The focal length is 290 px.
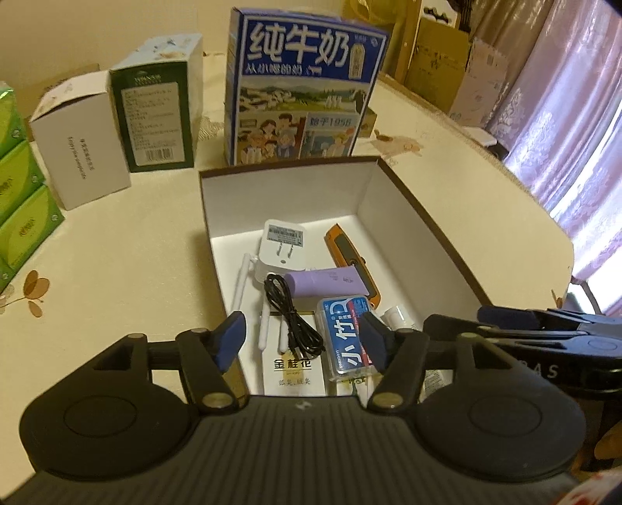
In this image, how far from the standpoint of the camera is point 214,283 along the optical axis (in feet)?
1.150

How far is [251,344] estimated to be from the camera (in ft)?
1.004

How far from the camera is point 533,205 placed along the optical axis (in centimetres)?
66.3

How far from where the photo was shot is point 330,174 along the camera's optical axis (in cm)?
37.9

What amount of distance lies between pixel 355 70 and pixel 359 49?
0.037 m

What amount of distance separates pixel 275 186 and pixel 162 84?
243 mm

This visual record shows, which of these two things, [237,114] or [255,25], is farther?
[237,114]

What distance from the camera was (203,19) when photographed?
790 millimetres

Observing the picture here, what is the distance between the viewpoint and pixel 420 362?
0.076m

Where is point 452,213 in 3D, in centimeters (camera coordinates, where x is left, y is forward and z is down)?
(-30.6, 53.4, -6.7)

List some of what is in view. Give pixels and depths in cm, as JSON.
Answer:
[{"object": "floss case", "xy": [346, 334], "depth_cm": 27.0}, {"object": "milk carton", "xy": [303, 93], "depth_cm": 38.9}, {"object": "packet", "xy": [294, 369], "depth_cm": 26.2}]

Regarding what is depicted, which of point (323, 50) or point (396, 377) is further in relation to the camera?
point (323, 50)

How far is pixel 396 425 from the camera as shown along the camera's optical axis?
5.1 cm

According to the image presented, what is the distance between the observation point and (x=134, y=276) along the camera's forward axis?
333 mm

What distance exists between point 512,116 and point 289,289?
5.714 feet

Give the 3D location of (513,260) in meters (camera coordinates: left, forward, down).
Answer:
(-0.439, 0.487, 0.028)

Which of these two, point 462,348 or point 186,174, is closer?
point 462,348

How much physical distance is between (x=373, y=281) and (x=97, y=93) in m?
0.463
